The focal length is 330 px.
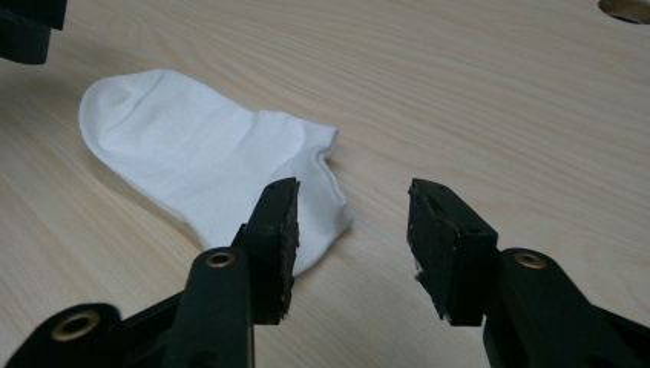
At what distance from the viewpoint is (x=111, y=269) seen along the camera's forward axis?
16.1 centimetres

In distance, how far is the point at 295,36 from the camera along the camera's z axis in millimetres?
272

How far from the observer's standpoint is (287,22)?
285mm

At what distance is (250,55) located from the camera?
10.17 inches

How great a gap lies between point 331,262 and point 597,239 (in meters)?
0.131

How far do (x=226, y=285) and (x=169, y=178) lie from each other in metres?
0.137

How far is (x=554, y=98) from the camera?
22.1 centimetres

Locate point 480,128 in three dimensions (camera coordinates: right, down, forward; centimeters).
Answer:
(9.8, -3.6, 20.7)

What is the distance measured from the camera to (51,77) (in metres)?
0.251

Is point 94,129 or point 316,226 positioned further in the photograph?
point 94,129

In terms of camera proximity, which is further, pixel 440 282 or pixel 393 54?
pixel 393 54

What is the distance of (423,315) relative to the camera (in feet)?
0.473

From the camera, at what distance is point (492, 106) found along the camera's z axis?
218 millimetres

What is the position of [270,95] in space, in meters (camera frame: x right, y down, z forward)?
(-0.037, -0.062, 0.231)

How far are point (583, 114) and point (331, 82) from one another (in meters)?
0.165

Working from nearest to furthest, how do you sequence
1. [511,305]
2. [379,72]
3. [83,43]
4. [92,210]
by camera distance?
[511,305]
[92,210]
[379,72]
[83,43]

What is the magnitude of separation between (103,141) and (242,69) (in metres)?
0.107
